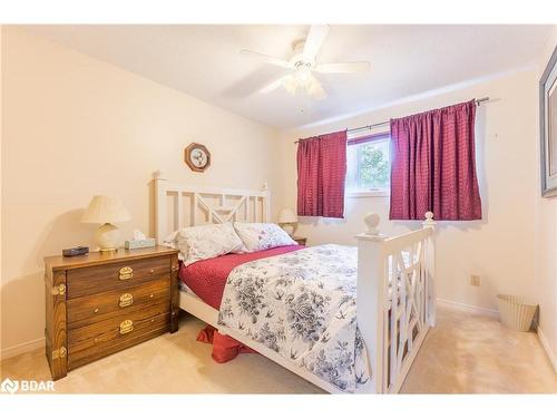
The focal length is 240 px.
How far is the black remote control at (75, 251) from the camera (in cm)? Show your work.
Edge pixels: (62, 253), (89, 249)
Actual size across the view ~ 19.5 cm
Apparent size = sqrt((89 - 62)**2 + (253 - 249)**2) = 27 px
Depth = focal length * actual size / apparent size = 240 * 19.5 / 27 = 173.3 cm
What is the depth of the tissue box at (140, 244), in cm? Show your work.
Edge pixels: (124, 245), (155, 242)
Actual size across the view ~ 26.8 cm
Apparent size = sqrt((155 - 124)**2 + (245 - 242)**2) = 31 px
Depth = focal length * actual size / apparent size = 240 * 26.8 / 31 = 207.5 cm
